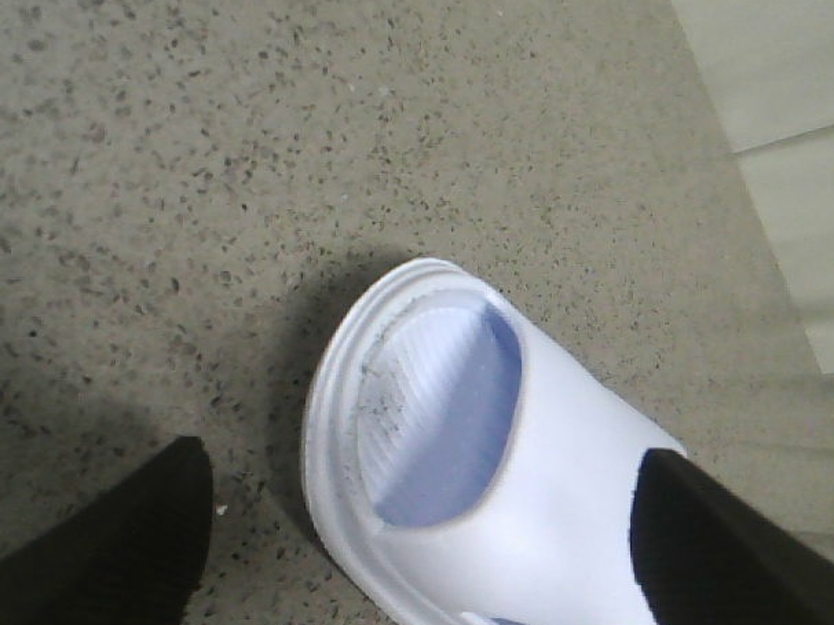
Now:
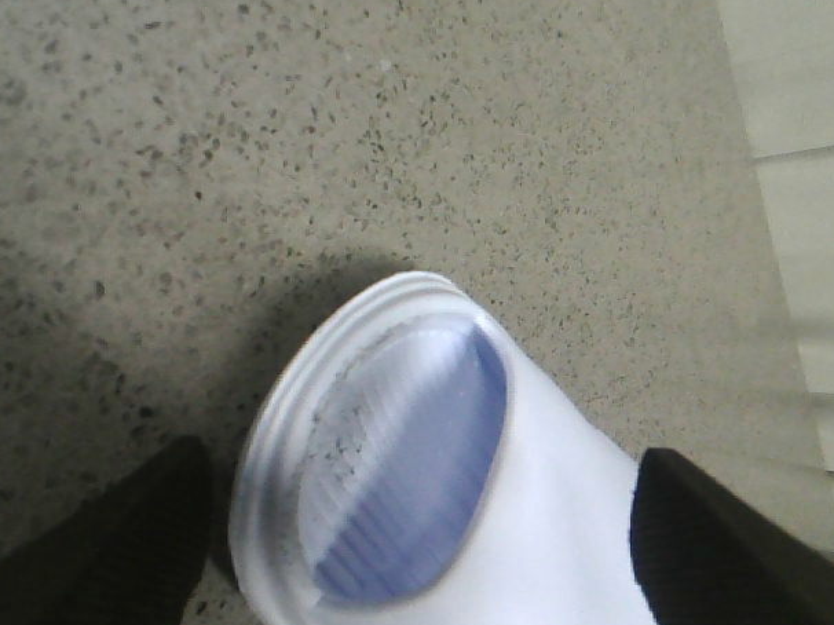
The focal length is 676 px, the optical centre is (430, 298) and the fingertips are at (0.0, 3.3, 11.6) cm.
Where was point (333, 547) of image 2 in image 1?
[387, 491]
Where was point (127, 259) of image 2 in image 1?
[194, 260]
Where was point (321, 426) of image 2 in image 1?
[368, 379]
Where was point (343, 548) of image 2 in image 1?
[395, 492]
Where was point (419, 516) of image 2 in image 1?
[454, 470]
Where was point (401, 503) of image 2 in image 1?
[438, 459]
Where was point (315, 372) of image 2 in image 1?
[357, 336]
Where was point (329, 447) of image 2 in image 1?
[375, 403]
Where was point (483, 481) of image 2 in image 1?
[506, 439]
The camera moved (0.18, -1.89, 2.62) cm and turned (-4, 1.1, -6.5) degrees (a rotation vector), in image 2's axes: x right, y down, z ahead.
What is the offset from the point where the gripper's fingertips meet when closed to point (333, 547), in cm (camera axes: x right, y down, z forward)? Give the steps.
Match in image 1: (387, 491)
Lens distortion: small
With the camera's turn undone = (387, 491) rotated by (4, -1.1, 6.5) degrees = (356, 435)
Disparity in y = 435 - 547 = -112 px
Pixels from centre = 435 - 298 = 137 px
Depth = (focal length * move down - pixels from centre * move ahead) / disparity = (676 * (-1.89) - 137 * 2.62) / (-112) = (-1277.64 - 358.94) / (-112) = -1636.58 / (-112) = 14.6 cm
Right of the camera = (x - centre x) * depth / focal length = (333 - 430) * 14.6 / 676 = -2.1 cm
Down from the camera = (y - centre y) * depth / focal length = (547 - 298) * 14.6 / 676 = 5.4 cm
From the fingertips = (right, down, depth) - fingertips = (-2.1, 5.4, 14.6) - (0.0, 3.3, 11.6) = (-2.1, 2.1, 3.0) cm
Between the fingers? no
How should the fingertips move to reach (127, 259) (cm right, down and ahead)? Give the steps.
Match in image 1: (194, 260)
Lens distortion: small
With the camera's turn undone = (194, 260) rotated by (4, -1.1, 6.5) degrees = (186, 184)
Disparity in y = 184 - 259 = -75 px
Pixels from centre = 184 - 298 = -114 px
Depth = (focal length * move down - pixels from centre * move ahead) / disparity = (676 * (-1.89) - (-114) * 2.62) / (-75) = (-1277.64 - (-298.68)) / (-75) = -978.96 / (-75) = 13.1 cm
Right of the camera = (x - centre x) * depth / focal length = (127 - 430) * 13.1 / 676 = -5.9 cm
Down from the camera = (y - centre y) * depth / focal length = (259 - 298) * 13.1 / 676 = -0.8 cm
From the fingertips = (right, down, depth) - fingertips = (-5.9, -0.8, 13.1) - (0.0, 3.3, 11.6) = (-5.9, -4.1, 1.5) cm
Between the fingers? no
